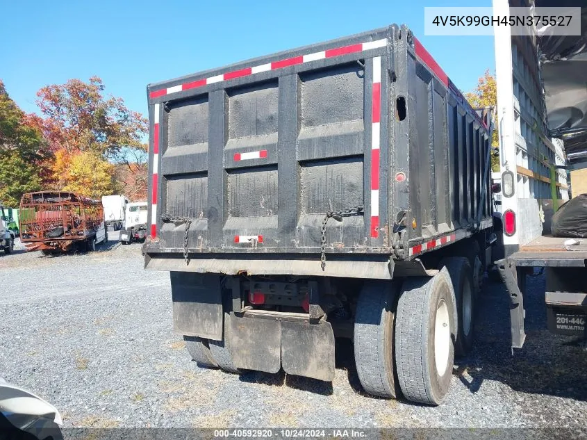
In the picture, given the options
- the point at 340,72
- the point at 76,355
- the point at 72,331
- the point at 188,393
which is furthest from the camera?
the point at 72,331

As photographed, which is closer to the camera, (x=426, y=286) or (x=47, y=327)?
(x=426, y=286)

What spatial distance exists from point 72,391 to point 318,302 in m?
2.66

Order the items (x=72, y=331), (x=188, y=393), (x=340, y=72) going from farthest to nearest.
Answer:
(x=72, y=331), (x=188, y=393), (x=340, y=72)

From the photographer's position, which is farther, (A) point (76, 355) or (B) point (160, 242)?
(A) point (76, 355)

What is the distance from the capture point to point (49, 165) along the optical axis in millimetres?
34094

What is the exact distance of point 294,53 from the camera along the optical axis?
146 inches

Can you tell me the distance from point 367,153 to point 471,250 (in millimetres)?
3546

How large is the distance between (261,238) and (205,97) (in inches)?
59.0

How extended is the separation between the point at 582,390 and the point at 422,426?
1.64 metres

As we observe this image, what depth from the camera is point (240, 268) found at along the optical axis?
12.7ft

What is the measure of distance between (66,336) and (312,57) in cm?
533

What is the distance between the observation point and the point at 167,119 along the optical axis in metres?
4.49

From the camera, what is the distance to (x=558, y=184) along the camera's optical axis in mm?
6344

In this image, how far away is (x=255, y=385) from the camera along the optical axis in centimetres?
445

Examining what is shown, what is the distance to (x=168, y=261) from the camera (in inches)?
171

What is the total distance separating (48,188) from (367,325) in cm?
3501

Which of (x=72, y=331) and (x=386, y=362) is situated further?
(x=72, y=331)

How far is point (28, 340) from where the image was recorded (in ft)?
20.4

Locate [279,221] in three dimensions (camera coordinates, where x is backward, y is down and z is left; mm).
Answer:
(-3744, 12, 117)

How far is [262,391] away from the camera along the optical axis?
14.1ft

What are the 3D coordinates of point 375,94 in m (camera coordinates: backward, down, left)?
(-3.37, -0.94, -0.62)

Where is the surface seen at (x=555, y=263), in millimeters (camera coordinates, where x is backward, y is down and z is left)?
(-3316, 325, -1947)
